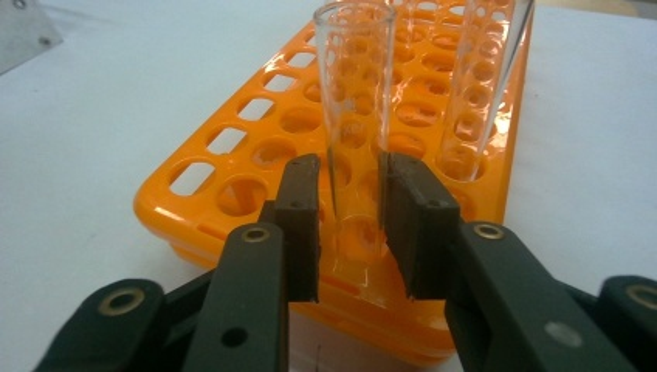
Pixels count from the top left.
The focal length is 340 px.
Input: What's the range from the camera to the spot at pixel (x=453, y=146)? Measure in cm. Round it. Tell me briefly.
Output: 13 cm, roughly.
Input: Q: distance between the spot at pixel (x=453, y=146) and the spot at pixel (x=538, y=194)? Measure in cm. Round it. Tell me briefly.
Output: Somewhere around 8 cm.
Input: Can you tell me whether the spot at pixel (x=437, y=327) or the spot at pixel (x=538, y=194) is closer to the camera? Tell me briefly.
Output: The spot at pixel (x=437, y=327) is in front.
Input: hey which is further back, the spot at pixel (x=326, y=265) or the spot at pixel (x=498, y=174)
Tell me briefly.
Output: My answer is the spot at pixel (x=498, y=174).
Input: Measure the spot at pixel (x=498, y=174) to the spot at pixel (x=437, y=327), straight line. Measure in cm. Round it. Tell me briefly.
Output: roughly 7 cm
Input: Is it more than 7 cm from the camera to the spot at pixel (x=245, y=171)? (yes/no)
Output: yes
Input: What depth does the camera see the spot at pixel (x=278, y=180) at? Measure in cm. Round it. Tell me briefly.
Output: Looks like 12 cm.
